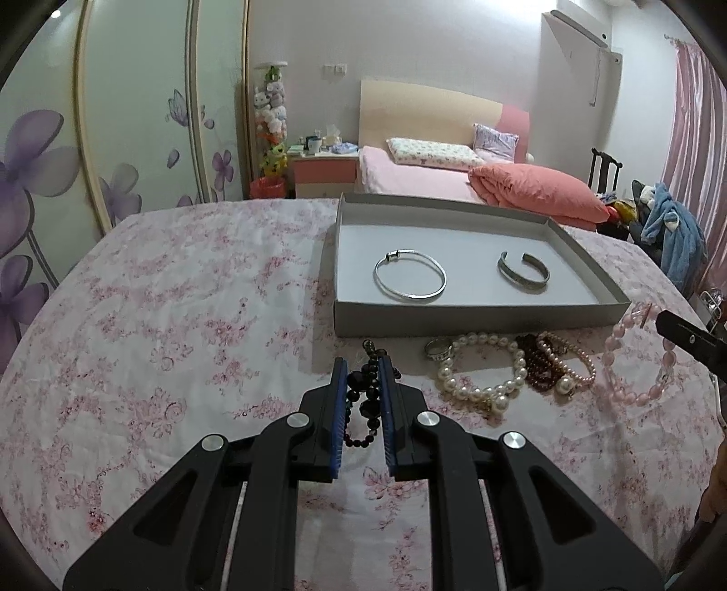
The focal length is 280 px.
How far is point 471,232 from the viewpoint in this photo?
0.353 meters

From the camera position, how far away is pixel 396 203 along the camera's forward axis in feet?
1.142

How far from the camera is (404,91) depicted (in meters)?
1.692

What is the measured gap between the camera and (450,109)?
69.80 inches

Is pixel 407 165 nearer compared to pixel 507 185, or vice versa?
pixel 507 185

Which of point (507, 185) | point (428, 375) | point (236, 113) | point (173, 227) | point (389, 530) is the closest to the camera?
point (389, 530)

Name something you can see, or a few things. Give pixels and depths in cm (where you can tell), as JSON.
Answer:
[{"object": "tray", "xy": [477, 318], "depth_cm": 19.7}, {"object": "bangle", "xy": [410, 282]}, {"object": "pearl bracelets", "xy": [484, 372]}, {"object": "cuff", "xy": [522, 271], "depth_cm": 28.9}]

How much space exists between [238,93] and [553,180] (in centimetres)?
209.6

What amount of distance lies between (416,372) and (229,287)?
0.181 metres

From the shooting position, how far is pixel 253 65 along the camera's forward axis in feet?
4.717

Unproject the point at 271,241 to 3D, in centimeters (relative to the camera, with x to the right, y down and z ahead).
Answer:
(-10.5, -6.2, 30.6)

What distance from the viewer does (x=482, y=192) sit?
134.5 cm

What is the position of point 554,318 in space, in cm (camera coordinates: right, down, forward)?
(16.9, 2.1, 20.5)

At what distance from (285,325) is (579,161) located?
3.310 meters

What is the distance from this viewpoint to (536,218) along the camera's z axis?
362mm

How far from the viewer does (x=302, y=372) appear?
0.181 metres

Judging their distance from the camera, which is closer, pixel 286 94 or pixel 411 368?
pixel 411 368

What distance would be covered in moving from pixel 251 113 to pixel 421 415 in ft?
7.452
